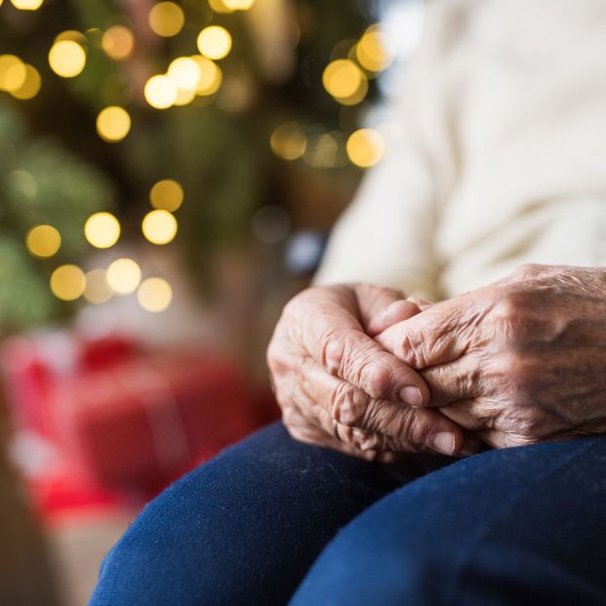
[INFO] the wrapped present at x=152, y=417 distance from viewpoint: 1.272 m.
